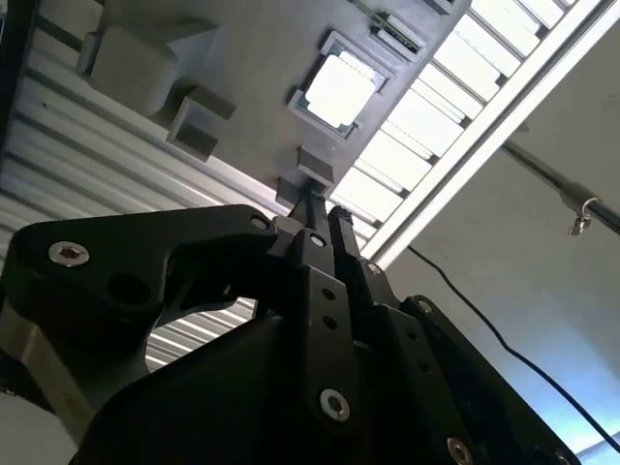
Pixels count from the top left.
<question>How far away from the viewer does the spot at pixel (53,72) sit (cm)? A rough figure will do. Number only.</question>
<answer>29</answer>
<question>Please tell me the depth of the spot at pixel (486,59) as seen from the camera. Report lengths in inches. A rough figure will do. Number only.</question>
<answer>12</answer>
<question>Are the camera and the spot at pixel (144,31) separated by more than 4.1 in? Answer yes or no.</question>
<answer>yes</answer>
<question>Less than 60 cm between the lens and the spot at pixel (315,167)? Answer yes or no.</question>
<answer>yes</answer>
